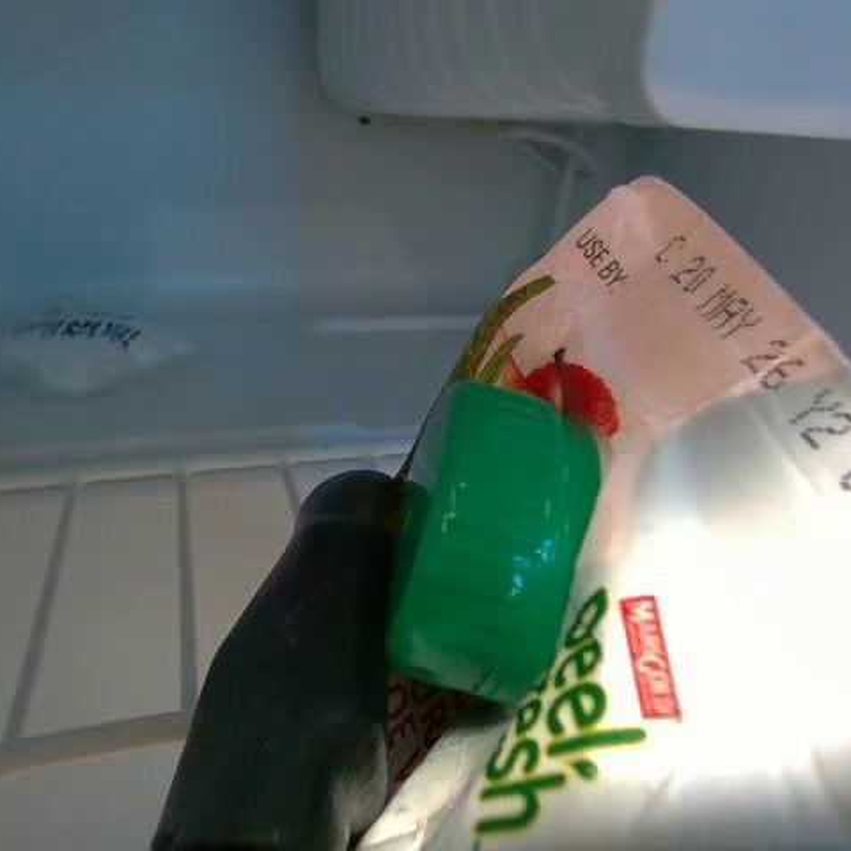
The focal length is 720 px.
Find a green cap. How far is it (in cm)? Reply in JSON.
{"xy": [504, 477], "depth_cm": 6.0}
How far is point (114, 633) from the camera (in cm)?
16.4
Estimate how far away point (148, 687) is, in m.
0.151
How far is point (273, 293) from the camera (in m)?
0.338
